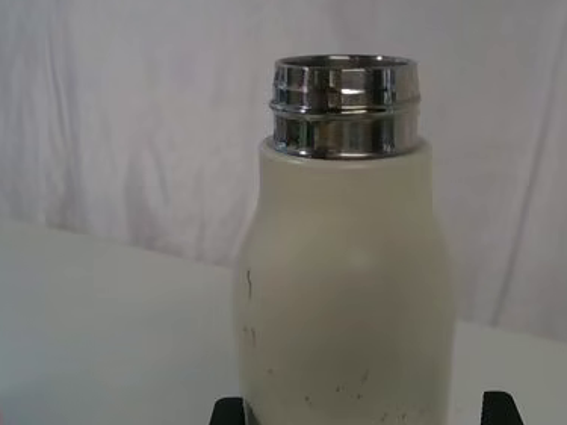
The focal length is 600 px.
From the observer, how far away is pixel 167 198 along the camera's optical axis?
67.5cm

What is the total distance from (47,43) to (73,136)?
0.11 meters

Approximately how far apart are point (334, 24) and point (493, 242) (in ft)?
0.76

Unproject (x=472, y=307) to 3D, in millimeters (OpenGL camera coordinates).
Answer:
(168, -85, -514)

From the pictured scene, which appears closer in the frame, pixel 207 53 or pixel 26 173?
pixel 207 53

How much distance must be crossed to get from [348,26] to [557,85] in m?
0.18

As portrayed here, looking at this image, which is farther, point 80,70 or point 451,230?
point 80,70

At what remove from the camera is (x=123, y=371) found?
0.42 meters

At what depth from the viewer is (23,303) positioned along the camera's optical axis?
20.70 inches

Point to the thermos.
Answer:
(343, 330)

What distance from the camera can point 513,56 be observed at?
440mm

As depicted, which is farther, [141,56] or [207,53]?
[141,56]

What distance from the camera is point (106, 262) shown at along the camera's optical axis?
59.8 centimetres

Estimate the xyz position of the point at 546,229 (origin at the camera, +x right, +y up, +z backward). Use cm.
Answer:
(21.2, -1.3, -46.2)

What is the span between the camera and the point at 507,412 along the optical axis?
0.16m

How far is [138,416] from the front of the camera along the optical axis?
0.37 m

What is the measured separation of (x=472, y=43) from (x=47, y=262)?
44.4 centimetres

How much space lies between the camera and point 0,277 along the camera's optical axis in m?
0.57
